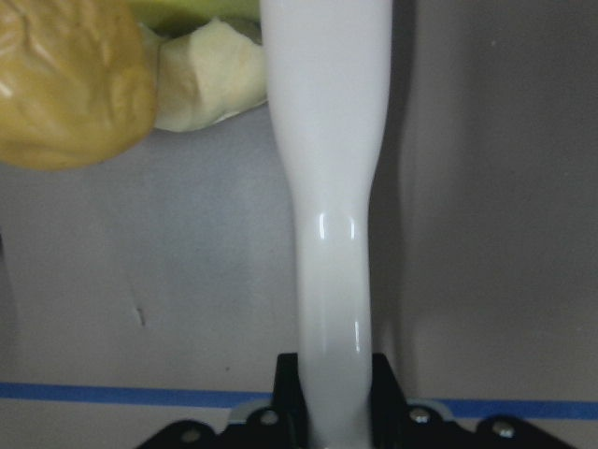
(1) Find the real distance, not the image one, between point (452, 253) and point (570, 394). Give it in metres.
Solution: Close to 0.090 m.
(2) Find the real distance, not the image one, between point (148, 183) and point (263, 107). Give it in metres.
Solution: Close to 0.063 m.
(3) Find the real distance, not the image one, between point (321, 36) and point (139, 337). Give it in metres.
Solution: Close to 0.168 m.
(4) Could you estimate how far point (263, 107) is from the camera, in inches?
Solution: I'd say 7.3 in.
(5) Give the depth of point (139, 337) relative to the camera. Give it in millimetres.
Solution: Around 216 mm.
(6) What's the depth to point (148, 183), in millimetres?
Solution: The camera is 197 mm from point (148, 183).
